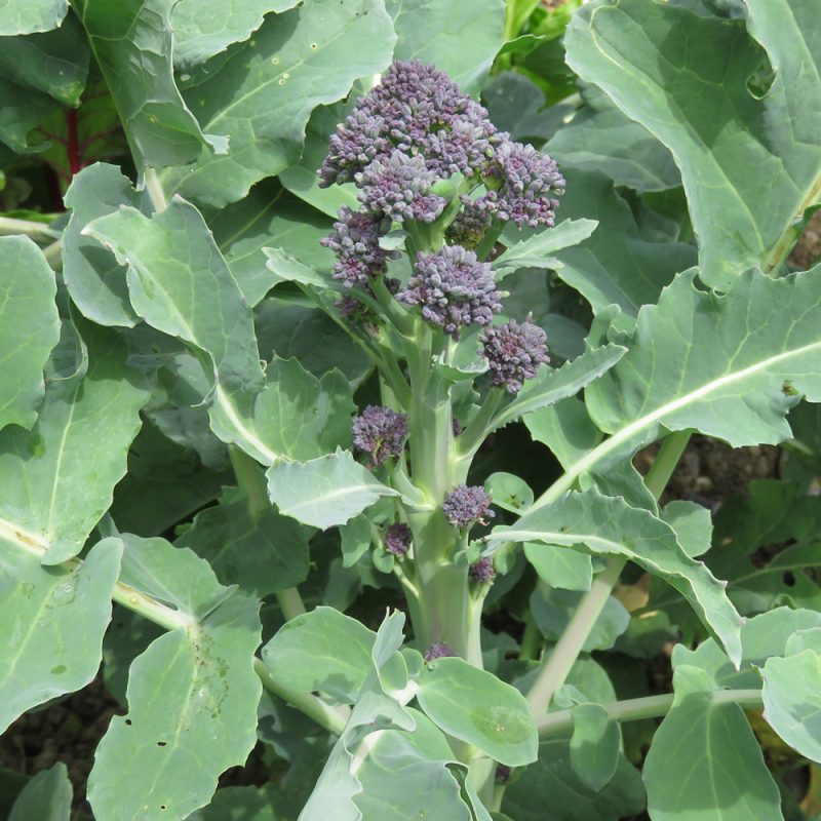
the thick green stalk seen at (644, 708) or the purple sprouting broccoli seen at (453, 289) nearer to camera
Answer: purple sprouting broccoli
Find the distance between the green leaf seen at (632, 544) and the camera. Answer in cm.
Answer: 58.3
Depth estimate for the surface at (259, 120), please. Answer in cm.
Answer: 70.1
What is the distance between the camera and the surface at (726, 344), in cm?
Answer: 66.8
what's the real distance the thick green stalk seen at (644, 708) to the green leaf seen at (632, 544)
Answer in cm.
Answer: 11.1
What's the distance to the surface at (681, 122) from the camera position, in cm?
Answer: 71.1
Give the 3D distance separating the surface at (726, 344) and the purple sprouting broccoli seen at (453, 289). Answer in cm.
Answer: 15.7
